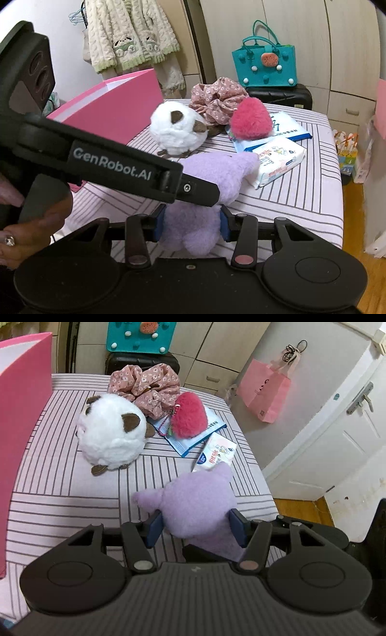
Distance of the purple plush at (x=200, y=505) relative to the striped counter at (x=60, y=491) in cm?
14.1 cm
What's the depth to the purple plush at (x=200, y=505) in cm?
13.8 cm
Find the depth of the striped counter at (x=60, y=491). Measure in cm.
14.5 cm
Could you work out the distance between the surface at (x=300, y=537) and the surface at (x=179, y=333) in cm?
103.0 cm
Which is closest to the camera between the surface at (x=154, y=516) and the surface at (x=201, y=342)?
The surface at (x=154, y=516)
